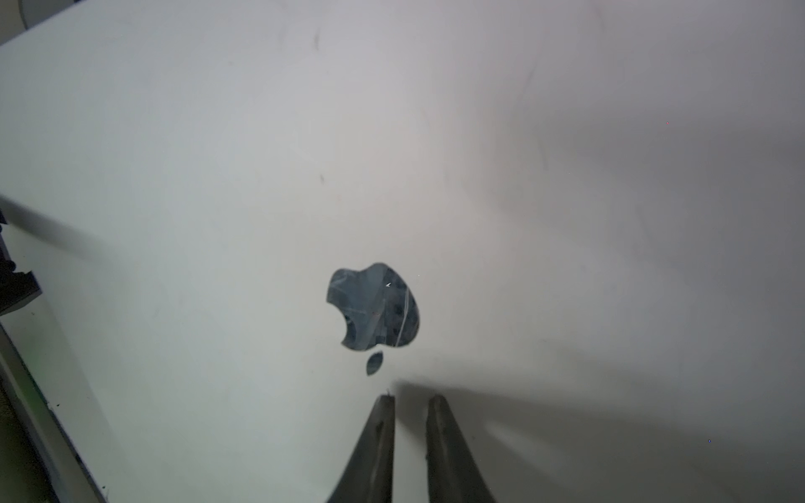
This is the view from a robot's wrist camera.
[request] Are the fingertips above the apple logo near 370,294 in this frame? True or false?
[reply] False
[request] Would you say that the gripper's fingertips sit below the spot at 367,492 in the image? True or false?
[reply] False
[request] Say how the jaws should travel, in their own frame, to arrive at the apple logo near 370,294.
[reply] Left by 1.3 cm, up by 2.8 cm and forward by 2.4 cm
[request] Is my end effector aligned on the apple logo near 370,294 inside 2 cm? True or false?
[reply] False
